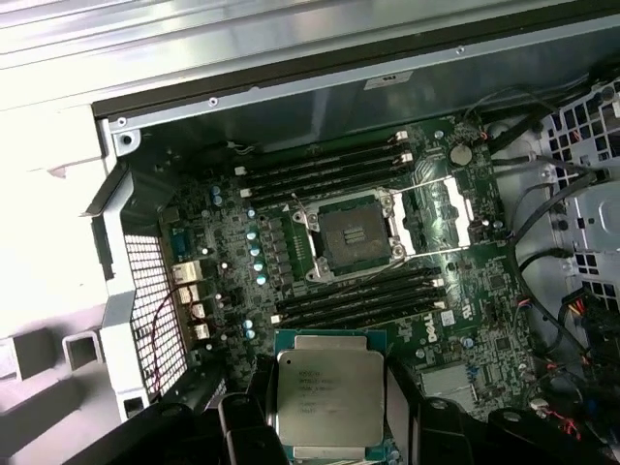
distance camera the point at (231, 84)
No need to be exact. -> Maybe 8 in.
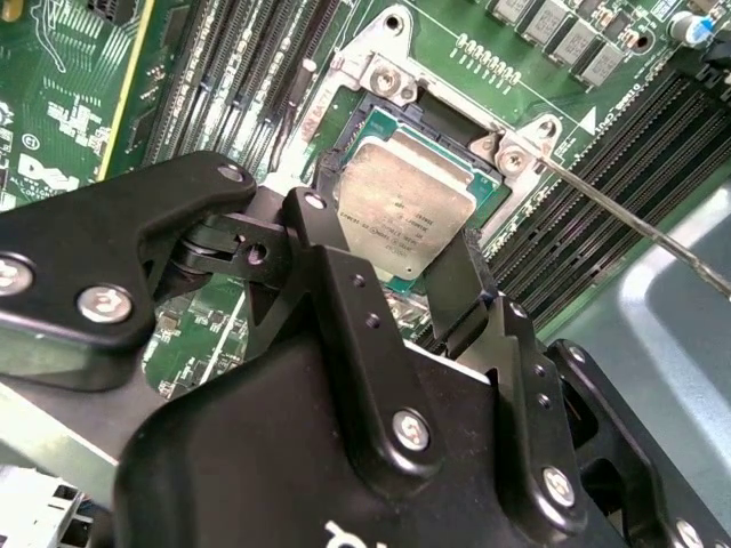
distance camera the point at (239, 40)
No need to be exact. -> Maybe 5 in.
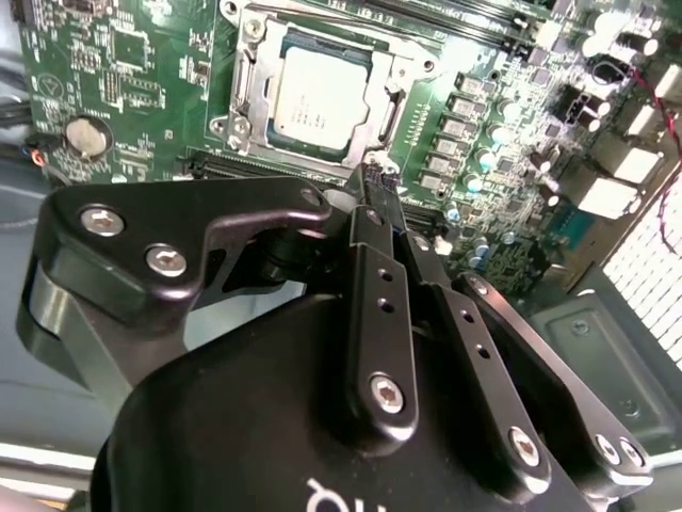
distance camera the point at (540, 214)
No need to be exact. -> Maybe 10 in.
